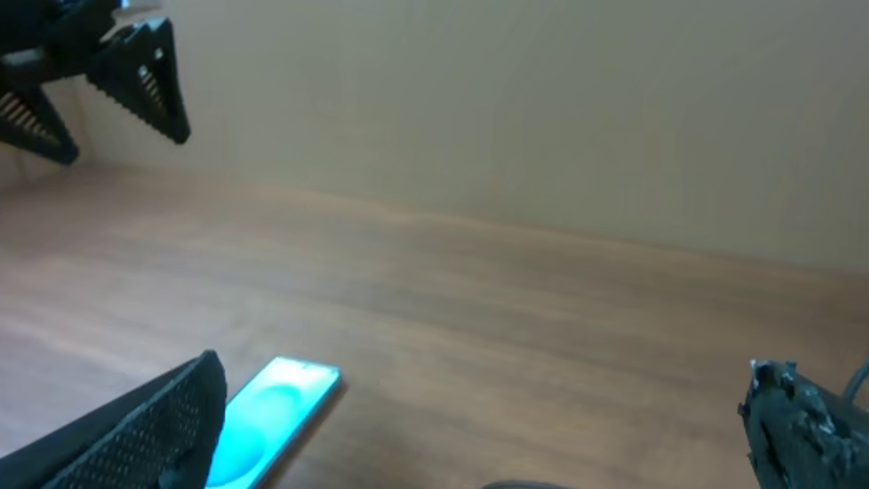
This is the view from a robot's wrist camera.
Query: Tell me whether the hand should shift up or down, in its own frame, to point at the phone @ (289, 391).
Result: Down.
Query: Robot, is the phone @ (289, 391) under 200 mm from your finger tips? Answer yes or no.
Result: No.
